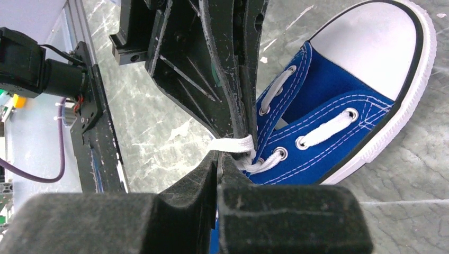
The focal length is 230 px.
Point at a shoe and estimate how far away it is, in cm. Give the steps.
Position in the image: (337, 104)
Endpoints: (293, 57), (390, 140)
Size in the image = sqrt((390 - 293)^2 + (140 - 57)^2) = 128 px
Real size: about 8.3 cm
Distance from the camera = focal length * real size / size in the image = 230 * 8.3 / 128 = 14.9 cm
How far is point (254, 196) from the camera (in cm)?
3.4
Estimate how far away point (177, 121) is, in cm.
28.5
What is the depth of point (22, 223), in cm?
3.1
